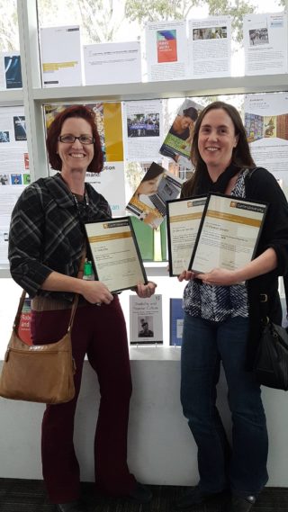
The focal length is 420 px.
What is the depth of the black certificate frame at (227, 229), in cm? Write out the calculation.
Edges: (224, 195), (204, 273)
True size ≈ 28.2 cm
Size in the image = √((224 − 204)² + (273 − 195)²) = 81 px
Depth = focal length × true size ÷ size in the image = 420 × 28.2 ÷ 81 = 146.2 cm
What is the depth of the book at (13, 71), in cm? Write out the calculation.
Edges: (12, 54), (14, 88)
True size ≈ 16.6 cm
Size in the image = √((14 − 12)² + (88 − 54)²) = 34 px
Depth = focal length × true size ÷ size in the image = 420 × 16.6 ÷ 34 = 205.1 cm
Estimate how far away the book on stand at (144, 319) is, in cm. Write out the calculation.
Edges: (153, 295), (152, 344)
True size ≈ 24.3 cm
Size in the image = √((153 − 152)² + (344 − 295)²) = 49 px
Depth = focal length × true size ÷ size in the image = 420 × 24.3 ÷ 49 = 208.3 cm
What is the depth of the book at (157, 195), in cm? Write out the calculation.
Edges: (168, 172), (137, 217)
True size ≈ 26.1 cm
Size in the image = √((168 − 137)² + (217 − 172)²) = 55 px
Depth = focal length × true size ÷ size in the image = 420 × 26.1 ÷ 55 = 199.3 cm
